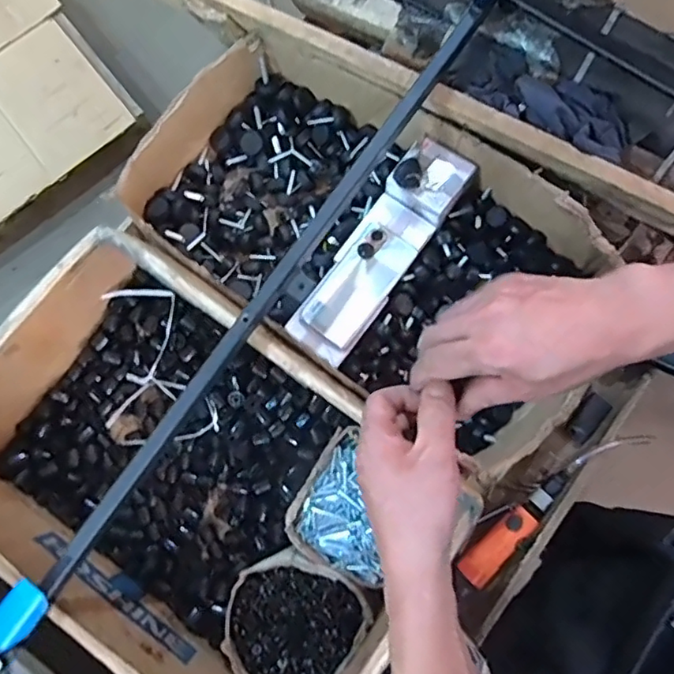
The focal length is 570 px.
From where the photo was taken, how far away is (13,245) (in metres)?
1.497

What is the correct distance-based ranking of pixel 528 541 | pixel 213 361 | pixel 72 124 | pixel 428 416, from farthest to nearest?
pixel 72 124
pixel 528 541
pixel 213 361
pixel 428 416

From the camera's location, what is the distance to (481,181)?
747mm

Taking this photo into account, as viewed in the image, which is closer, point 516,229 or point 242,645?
point 242,645

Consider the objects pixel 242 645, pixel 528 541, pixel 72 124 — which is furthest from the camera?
pixel 72 124

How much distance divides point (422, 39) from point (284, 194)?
0.263m

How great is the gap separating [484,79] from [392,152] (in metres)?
0.159

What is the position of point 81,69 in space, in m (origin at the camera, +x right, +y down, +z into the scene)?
(-0.678, -0.712, 1.520)

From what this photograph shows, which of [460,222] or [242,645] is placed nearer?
[242,645]

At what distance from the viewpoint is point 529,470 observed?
79.5 centimetres

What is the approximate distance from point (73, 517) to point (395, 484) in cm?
51.1

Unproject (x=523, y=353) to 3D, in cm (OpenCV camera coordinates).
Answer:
(12.4, 1.1, 38.1)

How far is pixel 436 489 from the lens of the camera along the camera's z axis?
0.402m

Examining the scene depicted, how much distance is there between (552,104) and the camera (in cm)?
64.2

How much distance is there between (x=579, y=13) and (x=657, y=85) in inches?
5.03

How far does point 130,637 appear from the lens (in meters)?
0.598

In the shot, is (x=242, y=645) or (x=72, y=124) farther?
(x=72, y=124)

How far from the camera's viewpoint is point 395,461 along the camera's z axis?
412mm

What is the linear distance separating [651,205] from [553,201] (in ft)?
0.340

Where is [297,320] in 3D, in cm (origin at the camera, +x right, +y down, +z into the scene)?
(-4.9, -2.0, 71.1)

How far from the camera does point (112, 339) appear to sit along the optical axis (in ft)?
2.456

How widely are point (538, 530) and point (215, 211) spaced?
23.58 inches

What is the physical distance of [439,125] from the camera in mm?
697
